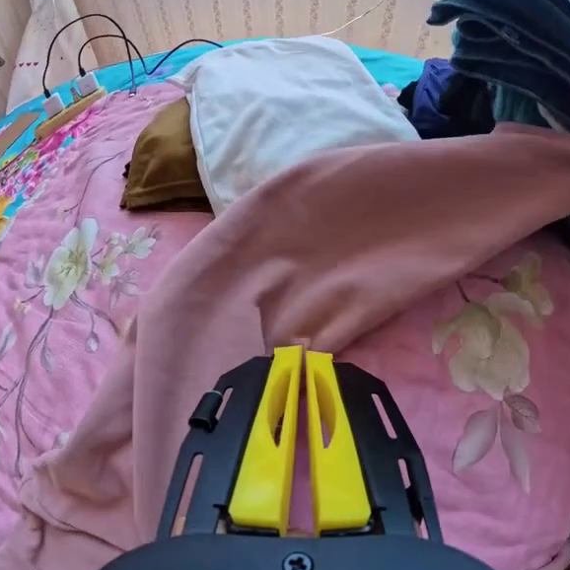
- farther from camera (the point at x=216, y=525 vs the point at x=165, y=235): point at x=165, y=235
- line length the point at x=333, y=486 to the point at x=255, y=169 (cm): 22
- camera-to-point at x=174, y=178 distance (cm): 25
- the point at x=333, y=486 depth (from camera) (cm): 6
